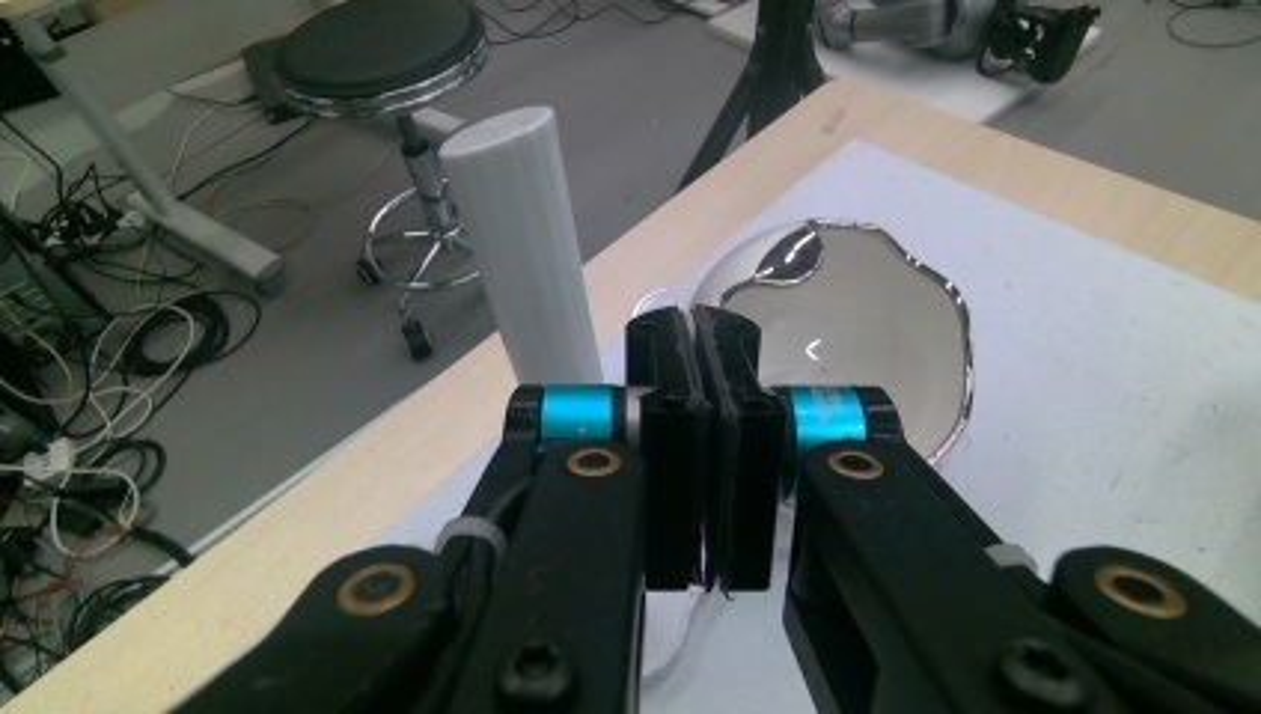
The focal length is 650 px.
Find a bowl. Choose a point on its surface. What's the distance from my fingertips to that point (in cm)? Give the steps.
Where the fingertips would meet: pixel (685, 399), depth ~ 11.4 cm
Bowl: pixel (875, 325), depth ~ 32.7 cm
Forward = object depth - fingertip depth = 32.7 - 11.4 = 21.3 cm
Right of the fingertips ~ 11.4 cm
Down from the fingertips ~ -2.3 cm
Total distance = sqrt(forward**2 + right**2 + down**2) = sqrt(21.3**2 + 11.4**2 + (-2.3)**2) = 24.3 cm
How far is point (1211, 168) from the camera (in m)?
1.435
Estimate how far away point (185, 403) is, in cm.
122.2
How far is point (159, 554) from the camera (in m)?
1.035
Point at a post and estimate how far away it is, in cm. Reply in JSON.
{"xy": [524, 248], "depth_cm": 11.6}
